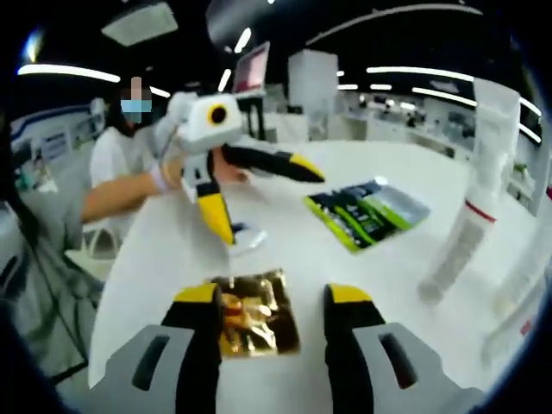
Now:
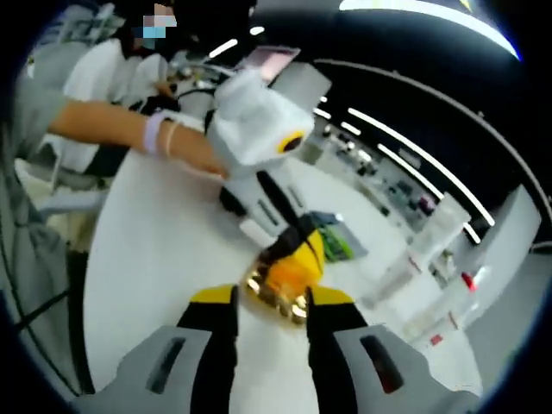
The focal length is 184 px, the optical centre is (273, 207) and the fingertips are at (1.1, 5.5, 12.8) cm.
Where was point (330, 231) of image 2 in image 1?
[368, 204]
